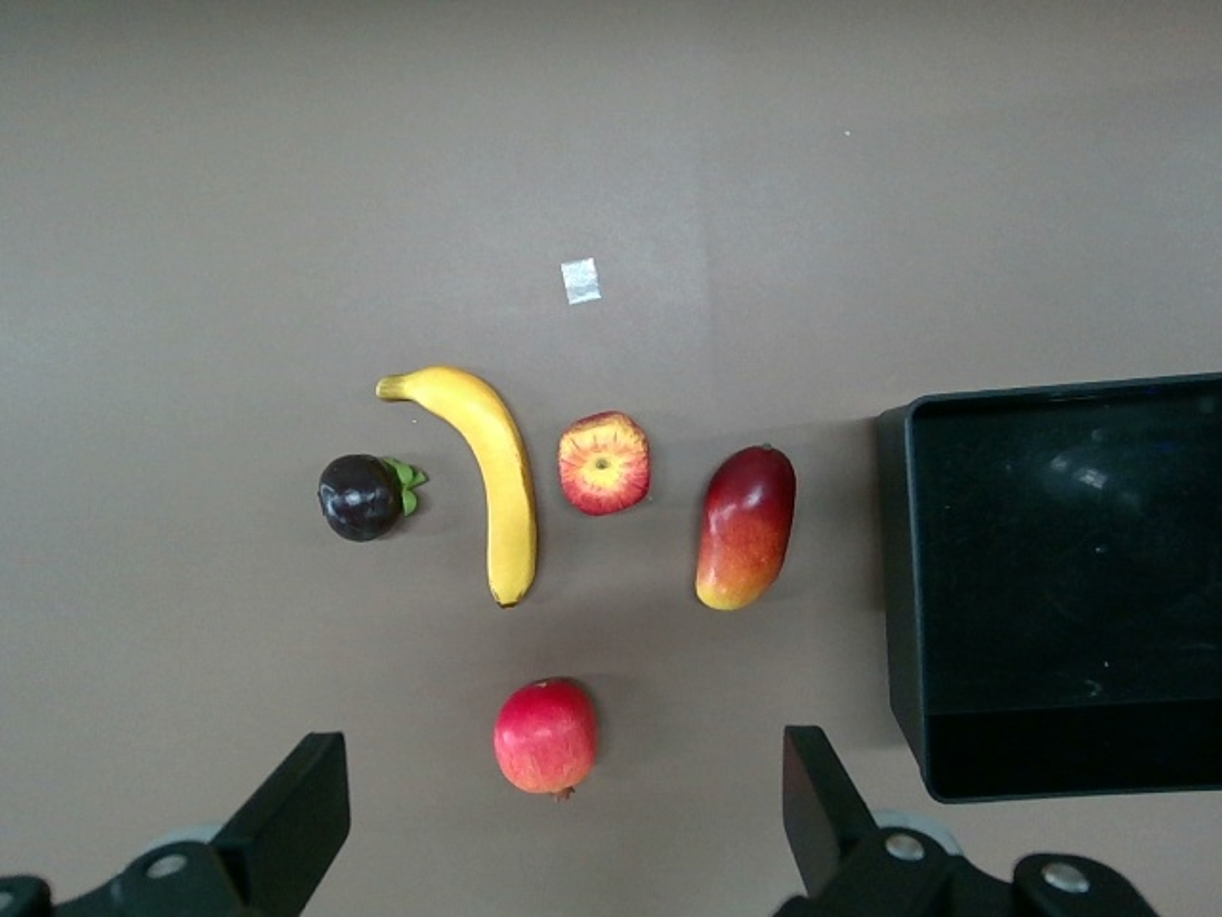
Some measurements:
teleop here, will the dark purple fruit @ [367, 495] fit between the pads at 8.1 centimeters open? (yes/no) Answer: yes
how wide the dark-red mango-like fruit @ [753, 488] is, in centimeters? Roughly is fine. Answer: approx. 6 centimeters
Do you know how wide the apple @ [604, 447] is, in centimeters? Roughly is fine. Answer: approx. 6 centimeters
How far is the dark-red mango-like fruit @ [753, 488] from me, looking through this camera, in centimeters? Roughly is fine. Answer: approx. 51 centimeters
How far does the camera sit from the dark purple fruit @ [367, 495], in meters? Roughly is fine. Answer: approx. 0.51 meters
